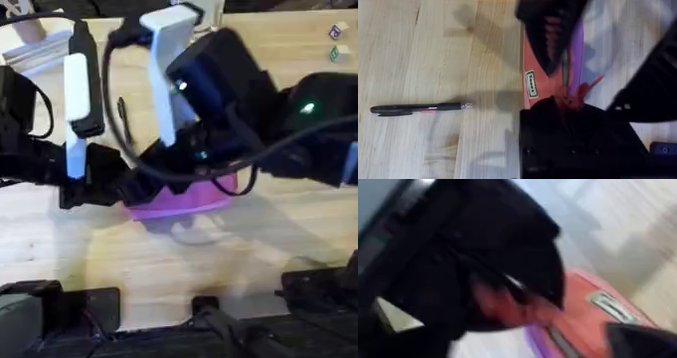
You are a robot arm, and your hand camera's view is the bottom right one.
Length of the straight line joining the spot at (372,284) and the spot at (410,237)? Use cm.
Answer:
Going straight from the spot at (372,284) to the spot at (410,237) covers 2.9 centimetres.
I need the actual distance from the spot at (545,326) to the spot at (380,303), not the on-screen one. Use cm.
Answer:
Measured point to point, the spot at (545,326) and the spot at (380,303) are 23.7 centimetres apart.
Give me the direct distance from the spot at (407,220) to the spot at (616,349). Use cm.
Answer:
The direct distance between the spot at (407,220) and the spot at (616,349) works out to 10.4 centimetres.
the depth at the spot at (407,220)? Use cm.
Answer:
From the lens, the spot at (407,220) is about 17.2 centimetres away.
